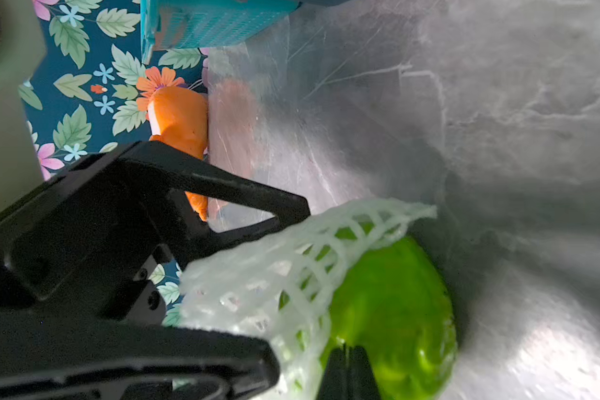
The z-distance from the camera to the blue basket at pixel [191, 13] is 8.7 inches.
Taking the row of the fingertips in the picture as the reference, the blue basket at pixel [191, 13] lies above it.
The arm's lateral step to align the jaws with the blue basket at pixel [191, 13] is 4.1 inches to the left.
